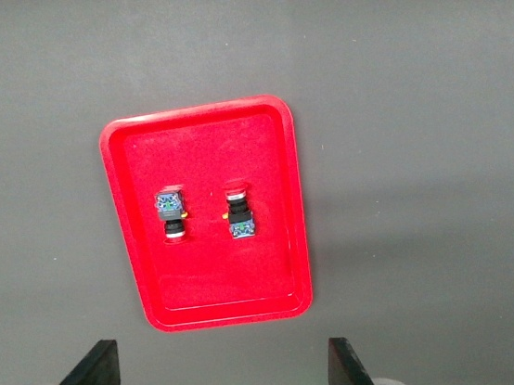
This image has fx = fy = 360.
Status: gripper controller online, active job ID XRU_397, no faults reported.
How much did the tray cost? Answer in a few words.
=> Can't tell from the photo
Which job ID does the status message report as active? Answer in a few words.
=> XRU_397
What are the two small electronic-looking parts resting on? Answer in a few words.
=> A red tray
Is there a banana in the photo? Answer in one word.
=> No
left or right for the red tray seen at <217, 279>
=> left
